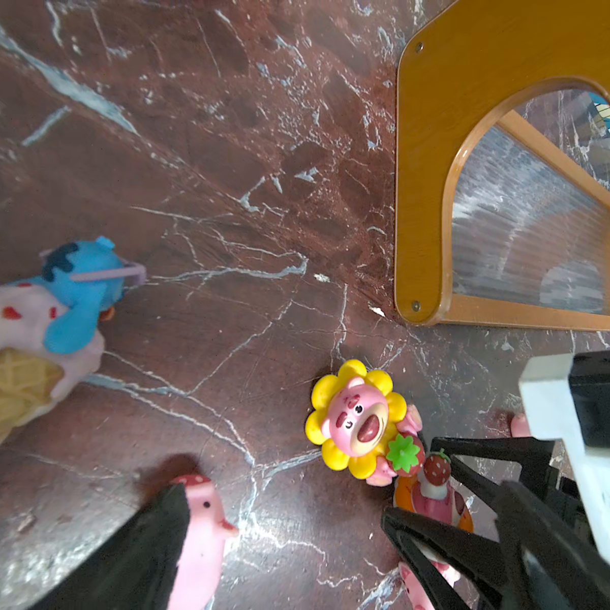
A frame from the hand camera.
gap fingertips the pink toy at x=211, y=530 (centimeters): 7.5
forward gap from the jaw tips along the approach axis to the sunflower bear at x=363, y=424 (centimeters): 7.4
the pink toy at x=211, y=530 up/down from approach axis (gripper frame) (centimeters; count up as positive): -5.0
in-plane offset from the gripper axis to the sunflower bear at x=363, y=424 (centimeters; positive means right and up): [1.2, -4.9]
